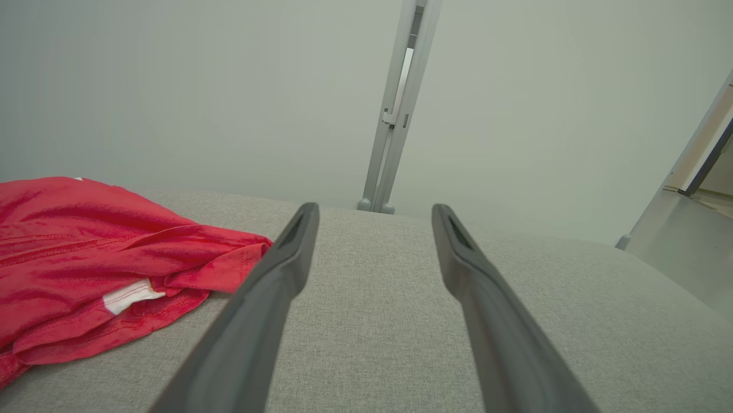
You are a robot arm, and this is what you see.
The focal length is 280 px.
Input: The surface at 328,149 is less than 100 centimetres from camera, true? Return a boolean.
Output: true
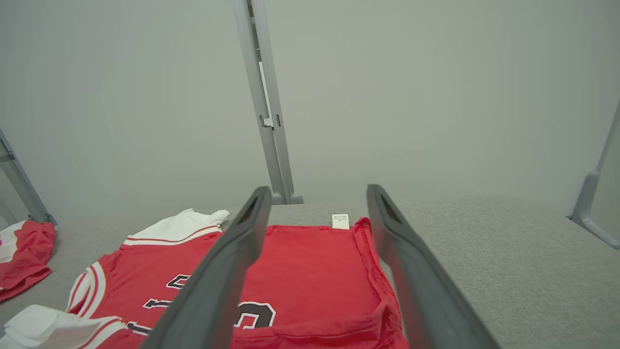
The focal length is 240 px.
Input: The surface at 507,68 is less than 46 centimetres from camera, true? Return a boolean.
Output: false
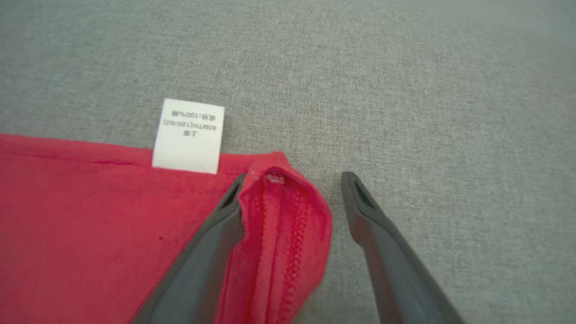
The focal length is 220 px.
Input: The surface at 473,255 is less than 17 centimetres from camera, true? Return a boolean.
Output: true
